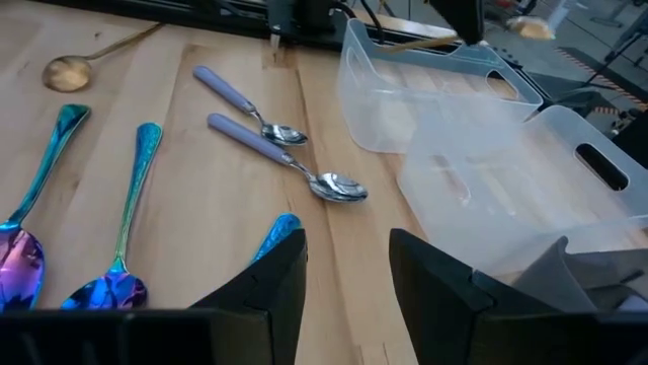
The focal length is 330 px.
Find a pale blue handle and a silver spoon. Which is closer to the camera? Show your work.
Pale blue handle: at (204, 74), depth ≈ 34.3 cm
Silver spoon: at (334, 187), depth ≈ 27.8 cm
Depths: 27.8 < 34.3
Closer to the camera: silver spoon
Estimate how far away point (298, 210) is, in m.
0.268
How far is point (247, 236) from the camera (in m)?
0.240
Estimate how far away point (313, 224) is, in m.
0.262
